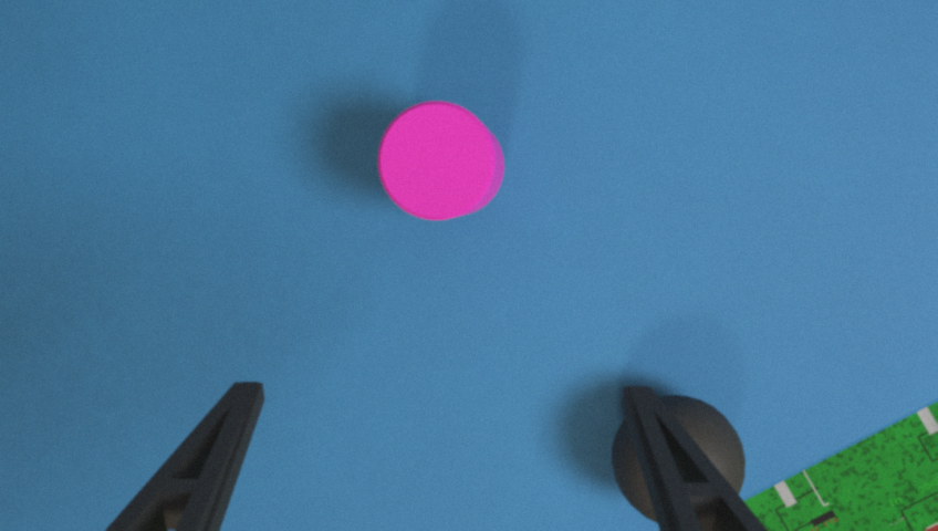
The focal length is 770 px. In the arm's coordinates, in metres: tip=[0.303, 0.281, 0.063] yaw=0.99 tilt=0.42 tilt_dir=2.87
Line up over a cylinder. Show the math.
Cylinder: at (439, 162)
Spot straight below the gripper: (496, 295)
Offset right in the picture ~ -0.015 m
Offset up in the picture ~ 0.046 m
Picture right, in the arm's axes = (cos(yaw), sin(yaw)) = (cos(0.99), sin(0.99)) = (0.549, 0.836)
Picture up, in the arm's axes = (-sin(yaw), cos(yaw)) = (-0.836, 0.549)
Move = offset right * picture right + offset up * picture up = -0.015 * (0.549, 0.836) + 0.046 * (-0.836, 0.549) = (-0.047, 0.013) m
New position = tip + move = (0.303, 0.281) + (-0.047, 0.013) = (0.256, 0.294) m
Length of the move = sqrt((-0.047)**2 + 0.013**2) = 0.049 m
Already lined up (within 0.02 m)? 0.049 >= 0.02, so no
